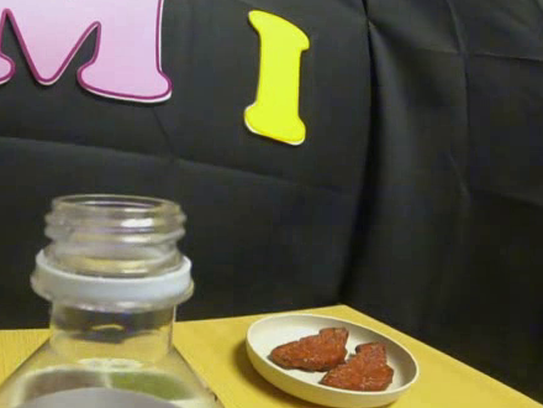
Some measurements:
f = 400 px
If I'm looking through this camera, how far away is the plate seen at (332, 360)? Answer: about 40.8 cm
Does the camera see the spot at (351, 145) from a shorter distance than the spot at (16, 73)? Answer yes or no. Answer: no
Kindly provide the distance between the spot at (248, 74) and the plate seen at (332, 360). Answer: about 54.6 cm
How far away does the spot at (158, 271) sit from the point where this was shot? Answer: about 7.8 cm
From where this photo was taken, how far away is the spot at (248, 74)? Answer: about 70.3 cm
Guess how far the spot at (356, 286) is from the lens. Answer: about 100.8 cm
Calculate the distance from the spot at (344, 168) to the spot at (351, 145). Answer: about 7.1 cm
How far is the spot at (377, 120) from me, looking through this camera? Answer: about 102.7 cm
